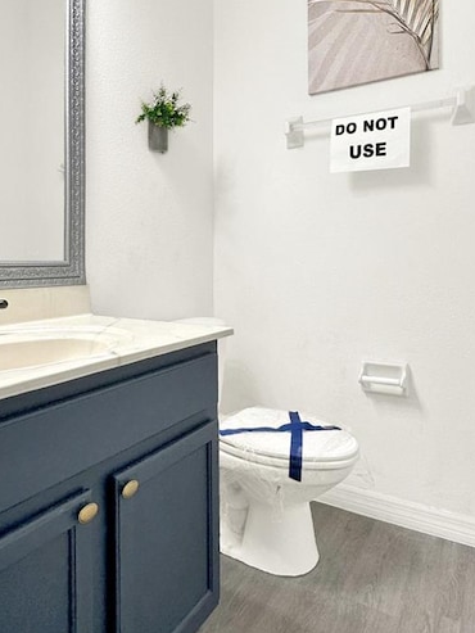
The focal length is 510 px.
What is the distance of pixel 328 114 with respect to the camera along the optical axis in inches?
77.4

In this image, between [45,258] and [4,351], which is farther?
[45,258]

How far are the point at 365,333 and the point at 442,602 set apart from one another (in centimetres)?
84

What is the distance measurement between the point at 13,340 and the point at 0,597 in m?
0.55

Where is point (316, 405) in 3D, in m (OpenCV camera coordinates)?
(0.31, 0.34, 2.14)

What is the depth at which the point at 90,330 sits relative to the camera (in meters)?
1.31

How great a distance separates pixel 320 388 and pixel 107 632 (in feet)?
4.20

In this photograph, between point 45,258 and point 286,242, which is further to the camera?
point 286,242

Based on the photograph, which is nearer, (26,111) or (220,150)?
(26,111)

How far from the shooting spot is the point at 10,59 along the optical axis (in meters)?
1.30

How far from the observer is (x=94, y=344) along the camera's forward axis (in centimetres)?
124

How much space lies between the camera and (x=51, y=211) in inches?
57.8

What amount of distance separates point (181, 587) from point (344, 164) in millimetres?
1422

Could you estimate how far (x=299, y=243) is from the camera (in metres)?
2.09

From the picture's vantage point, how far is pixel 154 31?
1.81 m

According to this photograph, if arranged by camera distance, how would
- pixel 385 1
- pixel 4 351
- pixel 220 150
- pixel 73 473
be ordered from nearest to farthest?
1. pixel 73 473
2. pixel 4 351
3. pixel 385 1
4. pixel 220 150

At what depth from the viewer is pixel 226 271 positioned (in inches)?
89.9

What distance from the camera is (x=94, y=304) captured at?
1677 mm

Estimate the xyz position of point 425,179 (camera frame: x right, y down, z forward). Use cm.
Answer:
(67, -50, 182)

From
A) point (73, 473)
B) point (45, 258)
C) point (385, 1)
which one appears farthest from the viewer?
point (385, 1)

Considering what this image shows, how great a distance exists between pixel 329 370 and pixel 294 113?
1.05 meters

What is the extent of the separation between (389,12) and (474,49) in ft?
1.12

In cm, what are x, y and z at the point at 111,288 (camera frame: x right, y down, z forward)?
(-44, -11, 173)
